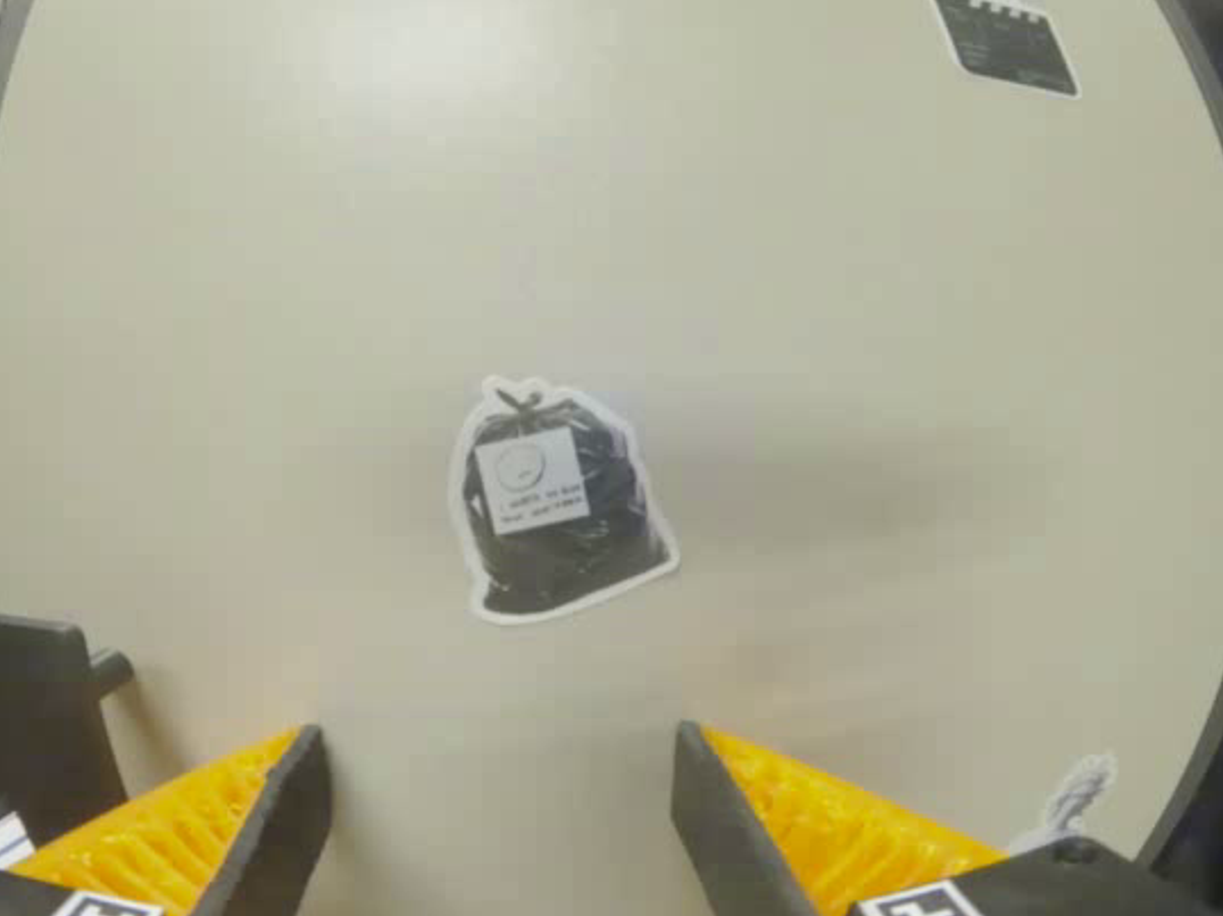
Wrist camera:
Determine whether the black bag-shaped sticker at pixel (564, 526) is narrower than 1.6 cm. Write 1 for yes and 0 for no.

0

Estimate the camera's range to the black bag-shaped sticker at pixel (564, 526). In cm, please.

14.7 cm

